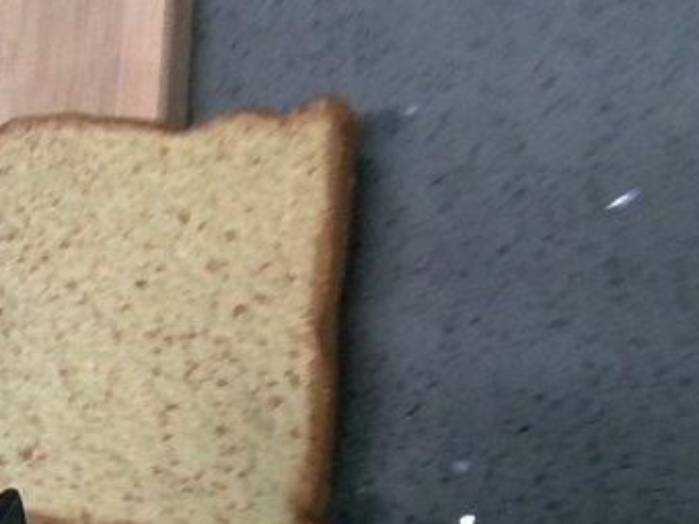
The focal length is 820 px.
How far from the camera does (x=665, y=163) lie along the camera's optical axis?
0.21 metres

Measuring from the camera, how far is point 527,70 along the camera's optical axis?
0.22m

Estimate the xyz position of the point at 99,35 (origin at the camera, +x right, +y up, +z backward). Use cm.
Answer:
(-7.5, 6.8, -24.7)

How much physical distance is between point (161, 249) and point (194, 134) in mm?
31

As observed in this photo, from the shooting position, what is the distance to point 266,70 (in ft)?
0.80

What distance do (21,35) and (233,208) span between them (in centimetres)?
10.6

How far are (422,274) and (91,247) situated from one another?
88 mm

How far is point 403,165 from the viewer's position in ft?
0.74

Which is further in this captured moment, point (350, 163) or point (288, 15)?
point (288, 15)

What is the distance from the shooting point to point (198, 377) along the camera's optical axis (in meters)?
0.20

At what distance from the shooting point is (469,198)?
21.9 cm

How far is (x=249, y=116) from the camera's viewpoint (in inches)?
8.33

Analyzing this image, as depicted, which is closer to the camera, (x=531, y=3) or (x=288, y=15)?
(x=531, y=3)

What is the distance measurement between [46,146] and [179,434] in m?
0.09

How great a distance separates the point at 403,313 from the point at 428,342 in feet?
0.03

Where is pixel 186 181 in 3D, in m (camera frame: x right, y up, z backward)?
(-0.042, 0.020, -0.211)

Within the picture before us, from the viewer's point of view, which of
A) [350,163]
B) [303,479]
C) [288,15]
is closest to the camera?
[303,479]

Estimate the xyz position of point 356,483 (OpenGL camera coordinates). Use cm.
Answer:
(0.2, -5.8, -20.9)

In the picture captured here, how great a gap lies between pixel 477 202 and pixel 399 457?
0.07 meters

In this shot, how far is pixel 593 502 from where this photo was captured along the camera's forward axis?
19.3 centimetres

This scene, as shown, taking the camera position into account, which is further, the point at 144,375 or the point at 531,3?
the point at 531,3

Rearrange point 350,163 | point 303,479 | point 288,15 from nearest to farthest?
point 303,479, point 350,163, point 288,15

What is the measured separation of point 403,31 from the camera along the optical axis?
23.6cm
